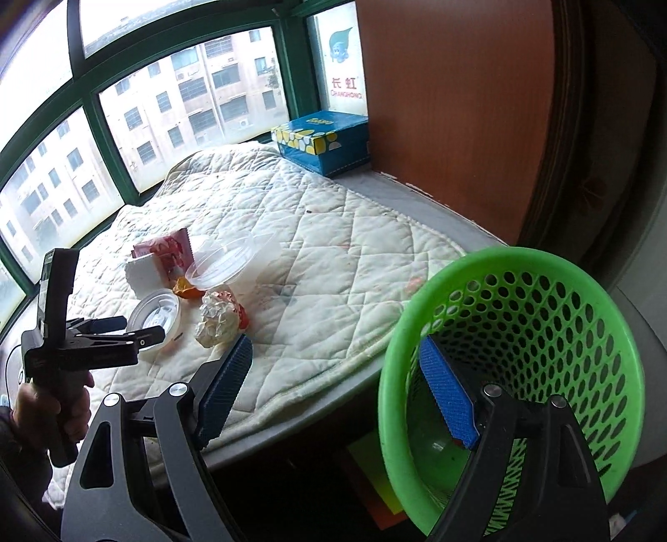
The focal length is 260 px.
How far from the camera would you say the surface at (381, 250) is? 30.1 centimetres.
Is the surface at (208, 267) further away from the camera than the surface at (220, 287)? yes
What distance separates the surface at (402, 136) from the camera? Roughly 35.2 centimetres from the viewpoint.
